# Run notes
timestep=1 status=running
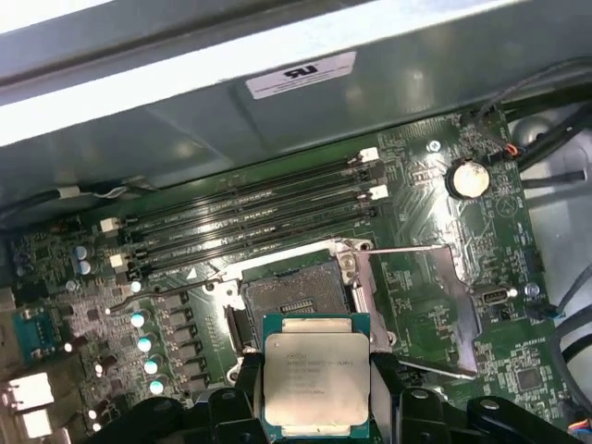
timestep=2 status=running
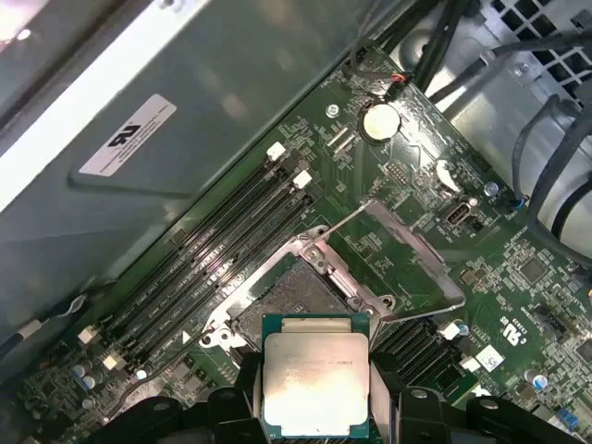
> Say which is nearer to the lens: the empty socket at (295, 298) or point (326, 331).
Point (326, 331)
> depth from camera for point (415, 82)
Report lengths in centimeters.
21.6 cm
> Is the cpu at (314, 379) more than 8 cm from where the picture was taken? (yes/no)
Yes
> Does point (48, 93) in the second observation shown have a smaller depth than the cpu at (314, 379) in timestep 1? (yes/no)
Yes
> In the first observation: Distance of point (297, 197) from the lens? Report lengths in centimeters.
21.2 cm
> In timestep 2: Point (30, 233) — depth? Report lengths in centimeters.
10.4 cm
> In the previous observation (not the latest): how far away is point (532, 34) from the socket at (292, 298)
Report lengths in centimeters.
16.2 cm
